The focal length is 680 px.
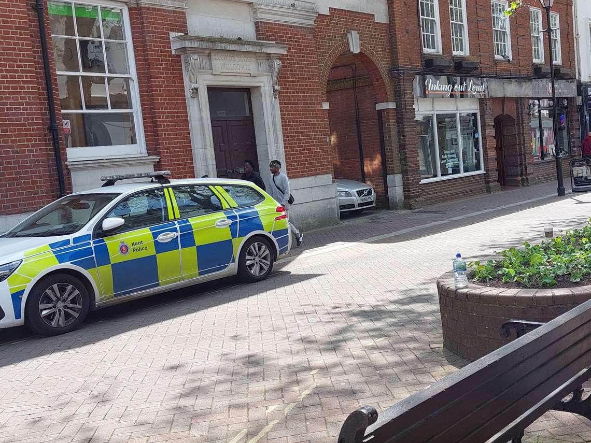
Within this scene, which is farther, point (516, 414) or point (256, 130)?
point (256, 130)

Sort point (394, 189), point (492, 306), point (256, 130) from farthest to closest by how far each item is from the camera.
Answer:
point (394, 189) → point (256, 130) → point (492, 306)

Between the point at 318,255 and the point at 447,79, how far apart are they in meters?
10.0

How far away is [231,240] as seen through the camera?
942cm

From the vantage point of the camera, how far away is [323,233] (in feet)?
49.3

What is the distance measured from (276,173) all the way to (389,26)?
7.23m

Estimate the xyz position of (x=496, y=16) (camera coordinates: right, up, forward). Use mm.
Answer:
(6915, 7057, 22631)

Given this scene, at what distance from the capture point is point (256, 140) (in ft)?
49.3

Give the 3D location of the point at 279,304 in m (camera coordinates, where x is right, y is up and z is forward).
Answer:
(-0.18, -0.99, 8.12)

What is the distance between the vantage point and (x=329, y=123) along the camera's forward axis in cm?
1985

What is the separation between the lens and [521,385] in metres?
2.95

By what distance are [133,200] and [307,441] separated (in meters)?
5.17

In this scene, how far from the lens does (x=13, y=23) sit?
35.3ft

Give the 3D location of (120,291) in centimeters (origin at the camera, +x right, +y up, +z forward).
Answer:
(-205, -82, 820)

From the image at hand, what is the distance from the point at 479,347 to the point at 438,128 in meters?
16.0

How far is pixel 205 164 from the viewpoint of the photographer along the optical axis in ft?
44.2

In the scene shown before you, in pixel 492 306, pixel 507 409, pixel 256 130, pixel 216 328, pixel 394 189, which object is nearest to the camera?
pixel 507 409

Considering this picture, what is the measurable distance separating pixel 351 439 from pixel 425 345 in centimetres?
384

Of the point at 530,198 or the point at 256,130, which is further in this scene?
the point at 530,198

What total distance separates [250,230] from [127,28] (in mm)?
5280

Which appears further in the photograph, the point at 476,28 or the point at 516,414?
the point at 476,28

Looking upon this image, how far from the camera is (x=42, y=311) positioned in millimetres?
7510

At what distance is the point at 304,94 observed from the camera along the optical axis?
615 inches
